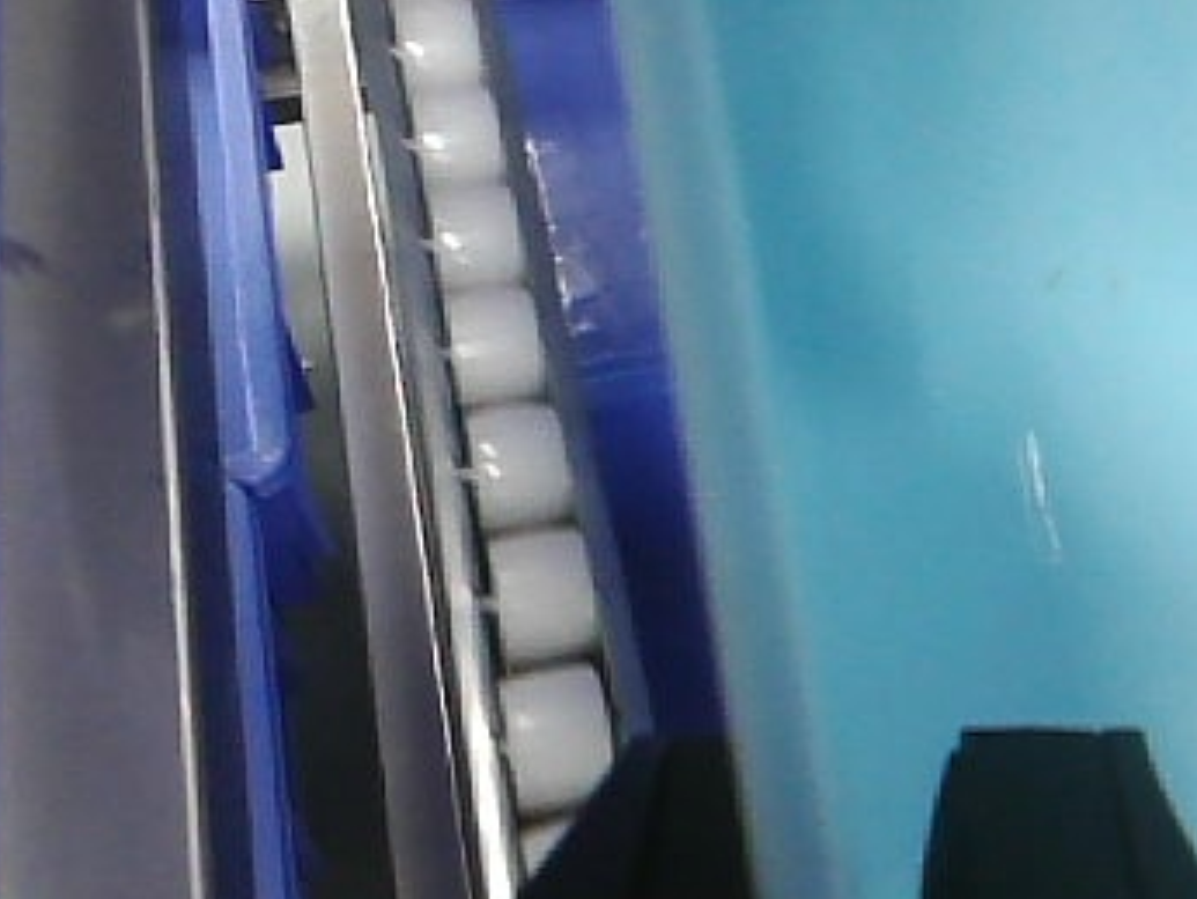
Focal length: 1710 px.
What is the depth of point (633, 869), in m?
0.091
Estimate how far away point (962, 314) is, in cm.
19.4
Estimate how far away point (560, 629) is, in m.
0.384
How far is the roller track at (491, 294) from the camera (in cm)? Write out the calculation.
Real span: about 2.2 cm
Opposite edges: (440, 303), (533, 287)
Apparent span = sqrt((533 - 440)^2 + (303 - 287)^2) = 94 px
Depth = focal length * real span / apparent span = 1710 * 2.2 / 94 = 40.0 cm
